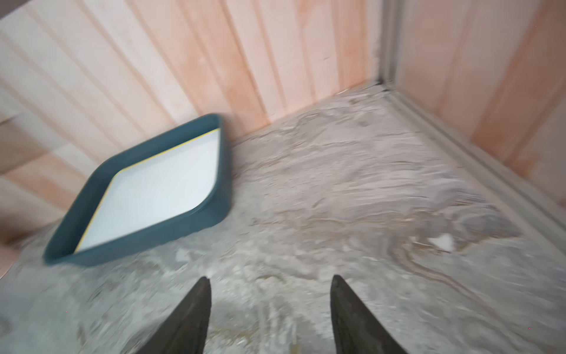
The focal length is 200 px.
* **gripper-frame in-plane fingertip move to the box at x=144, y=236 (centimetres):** 20 to the left, 13 down
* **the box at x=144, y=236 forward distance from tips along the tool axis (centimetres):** 17
